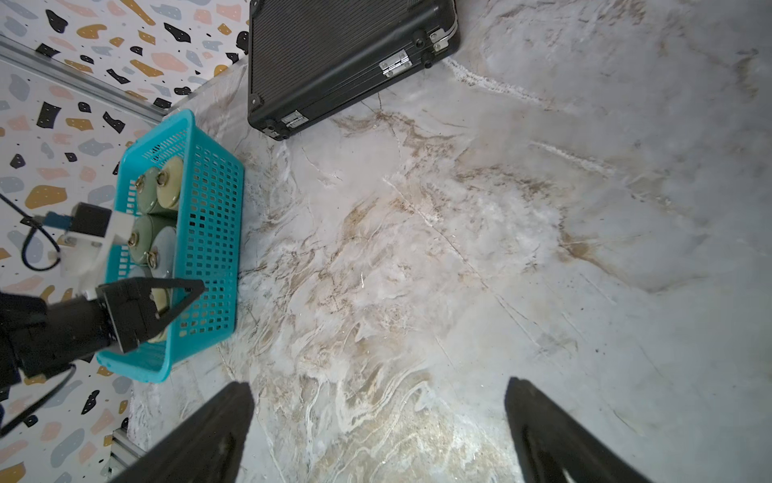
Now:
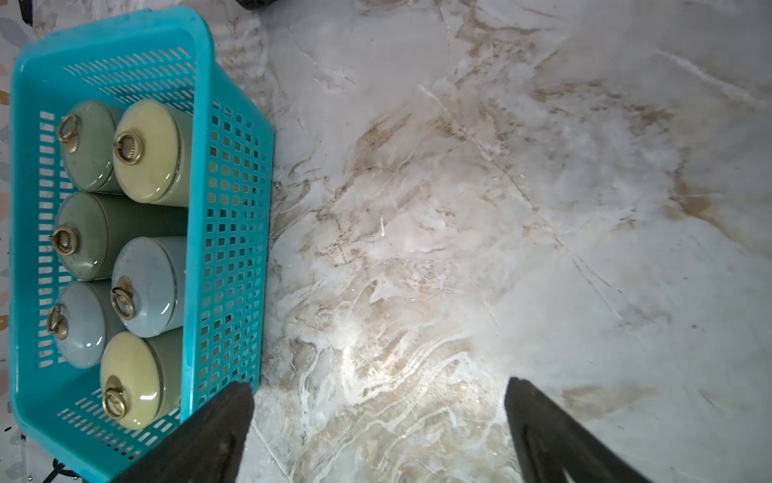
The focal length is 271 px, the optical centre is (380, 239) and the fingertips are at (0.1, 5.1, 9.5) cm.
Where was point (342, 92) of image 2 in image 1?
[334, 187]
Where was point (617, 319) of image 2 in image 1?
[536, 347]
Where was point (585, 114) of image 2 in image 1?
[491, 189]
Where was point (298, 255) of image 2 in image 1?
[306, 306]
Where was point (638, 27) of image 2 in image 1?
[517, 127]
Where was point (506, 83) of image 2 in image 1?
[437, 172]
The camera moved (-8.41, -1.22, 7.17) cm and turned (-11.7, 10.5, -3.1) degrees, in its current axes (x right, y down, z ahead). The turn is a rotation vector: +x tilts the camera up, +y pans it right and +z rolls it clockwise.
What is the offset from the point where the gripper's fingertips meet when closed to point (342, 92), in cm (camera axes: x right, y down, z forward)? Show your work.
In image 1: (334, 187)
Lens distortion: small
Corrected for the turn = (334, 187) rotated by (11.7, -10.5, 3.1) degrees = (280, 118)
Parallax in x = 280 - 342 = -62 px
Pixels from centre = 280 - 380 = -100 px
Depth = (focal length * move right - pixels from centre * move ahead) / parallax = (271 * (-8.41) - (-100) * 7.17) / (-62) = (-2279.11 - (-717)) / (-62) = -1562.11 / (-62) = 25.2 cm
Right of the camera ~ -3.5 cm
Down from the camera ~ -12.8 cm
Offset = (right, down, depth) - fingertips = (-3.5, -12.8, 25.2) - (0.1, 5.1, 9.5) = (-3.6, -17.9, 15.7) cm
Would the fingertips close on that exact spot? no
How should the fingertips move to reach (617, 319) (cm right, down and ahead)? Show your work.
In image 1: (536, 347)
Lens distortion: small
Corrected for the turn = (536, 347) rotated by (11.7, -10.5, 3.1) degrees = (465, 287)
Parallax in x = 465 - 617 = -152 px
Pixels from centre = 465 - 380 = 85 px
Depth = (focal length * move right - pixels from centre * move ahead) / parallax = (271 * (-8.41) - 85 * 7.17) / (-152) = (-2279.11 - 609.45) / (-152) = -2888.56 / (-152) = 19.0 cm
Right of the camera ~ 16.7 cm
Down from the camera ~ 5.2 cm
Offset = (right, down, depth) - fingertips = (16.7, 5.2, 19.0) - (0.1, 5.1, 9.5) = (16.6, 0.1, 9.5) cm
Would the fingertips close on that exact spot? no
